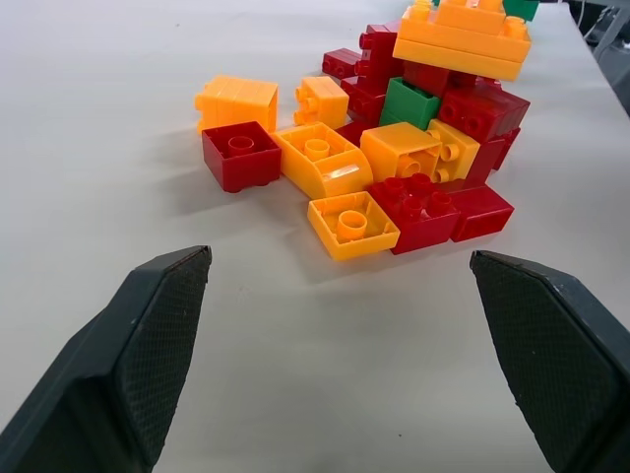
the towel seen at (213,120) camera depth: Not in frame
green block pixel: (412,101)
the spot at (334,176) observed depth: 18.0 cm
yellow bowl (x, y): Yellow bowl not visible
